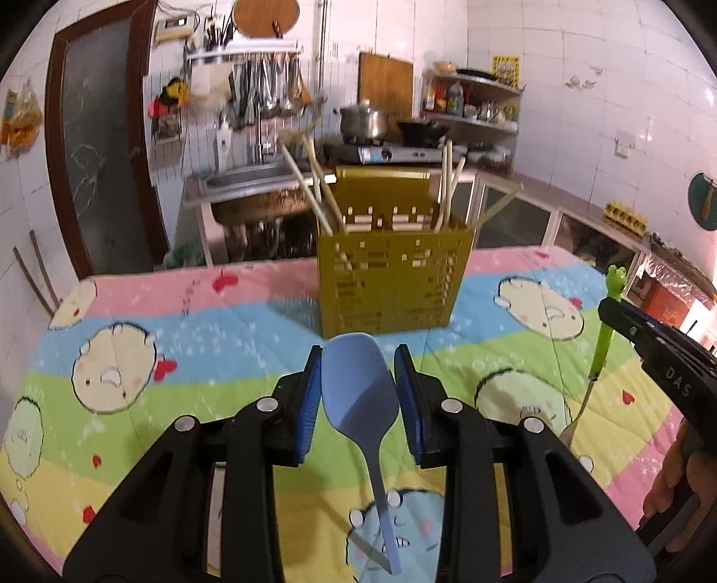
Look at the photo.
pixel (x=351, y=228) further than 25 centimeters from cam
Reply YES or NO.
YES.
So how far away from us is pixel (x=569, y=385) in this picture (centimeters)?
23.4 centimeters.
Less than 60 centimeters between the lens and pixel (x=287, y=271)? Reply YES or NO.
YES.
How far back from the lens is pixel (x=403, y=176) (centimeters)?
28.4 centimeters.
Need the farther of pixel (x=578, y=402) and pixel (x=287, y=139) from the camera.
Pixel (x=287, y=139).
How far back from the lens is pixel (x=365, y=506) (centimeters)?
15.6 centimeters.
